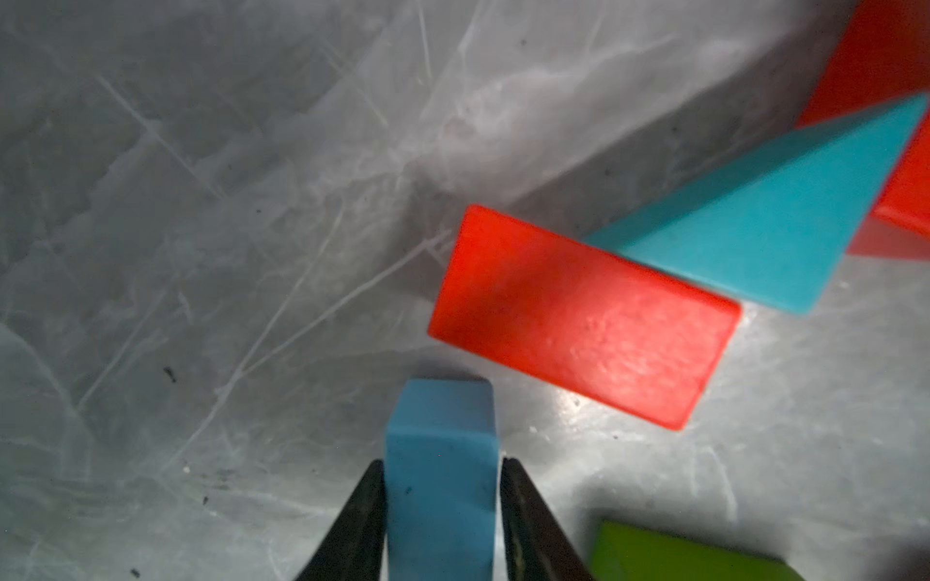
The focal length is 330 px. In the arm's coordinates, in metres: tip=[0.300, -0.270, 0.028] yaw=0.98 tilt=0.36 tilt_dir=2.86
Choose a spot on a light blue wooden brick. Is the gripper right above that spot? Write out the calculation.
Light blue wooden brick: pixel (440, 432)
Where the gripper would land: (455, 474)
Error right in the image ~ -0.002 m
Error up in the image ~ 0.021 m
Image right, in the arm's axes = (cos(yaw), sin(yaw)) = (cos(0.98), sin(0.98)) = (0.557, 0.830)
Image up, in the arm's axes = (-sin(yaw), cos(yaw)) = (-0.830, 0.557)
Move = error right * image right + error up * image up = -0.002 * (0.557, 0.830) + 0.021 * (-0.830, 0.557) = (-0.019, 0.010) m
New position = tip + move = (0.300, -0.270) + (-0.019, 0.010) = (0.281, -0.260) m
Distance to move = sqrt((-0.019)**2 + 0.010**2) = 0.021 m
Lined up (within 0.02 m)? 0.021 >= 0.02, so no
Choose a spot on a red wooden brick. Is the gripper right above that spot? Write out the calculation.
Red wooden brick: pixel (583, 316)
Where the gripper would land: (455, 474)
Error right in the image ~ 0.030 m
Error up in the image ~ 0.048 m
Image right, in the arm's axes = (cos(yaw), sin(yaw)) = (cos(0.98), sin(0.98)) = (0.557, 0.830)
Image up, in the arm's axes = (-sin(yaw), cos(yaw)) = (-0.830, 0.557)
Move = error right * image right + error up * image up = 0.030 * (0.557, 0.830) + 0.048 * (-0.830, 0.557) = (-0.023, 0.052) m
New position = tip + move = (0.300, -0.270) + (-0.023, 0.052) = (0.277, -0.218) m
Distance to move = sqrt((-0.023)**2 + 0.052**2) = 0.057 m
Lined up (within 0.02 m)? 0.057 >= 0.02, so no
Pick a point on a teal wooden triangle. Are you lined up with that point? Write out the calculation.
Teal wooden triangle: pixel (745, 221)
Where the gripper would land: (455, 474)
Error right in the image ~ 0.060 m
Error up in the image ~ 0.065 m
Image right, in the arm's axes = (cos(yaw), sin(yaw)) = (cos(0.98), sin(0.98)) = (0.557, 0.830)
Image up, in the arm's axes = (-sin(yaw), cos(yaw)) = (-0.830, 0.557)
Move = error right * image right + error up * image up = 0.060 * (0.557, 0.830) + 0.065 * (-0.830, 0.557) = (-0.021, 0.086) m
New position = tip + move = (0.300, -0.270) + (-0.021, 0.086) = (0.279, -0.184) m
Distance to move = sqrt((-0.021)**2 + 0.086**2) = 0.089 m
Lined up (within 0.02 m)? 0.089 >= 0.02, so no
